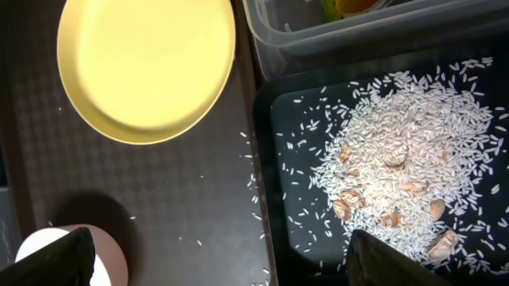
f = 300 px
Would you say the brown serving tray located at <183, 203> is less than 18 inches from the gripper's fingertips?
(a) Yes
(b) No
(a) Yes
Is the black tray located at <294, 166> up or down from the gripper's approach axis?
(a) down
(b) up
(a) down
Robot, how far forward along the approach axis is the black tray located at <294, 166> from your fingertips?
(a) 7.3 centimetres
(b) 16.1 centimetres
(b) 16.1 centimetres
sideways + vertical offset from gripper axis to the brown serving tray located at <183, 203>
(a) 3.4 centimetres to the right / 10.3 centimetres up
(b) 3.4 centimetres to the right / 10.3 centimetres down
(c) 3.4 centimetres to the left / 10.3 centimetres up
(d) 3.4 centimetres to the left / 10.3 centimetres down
(d) 3.4 centimetres to the left / 10.3 centimetres down
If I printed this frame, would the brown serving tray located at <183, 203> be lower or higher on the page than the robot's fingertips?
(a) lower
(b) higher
(b) higher
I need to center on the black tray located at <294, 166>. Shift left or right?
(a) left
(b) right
(b) right
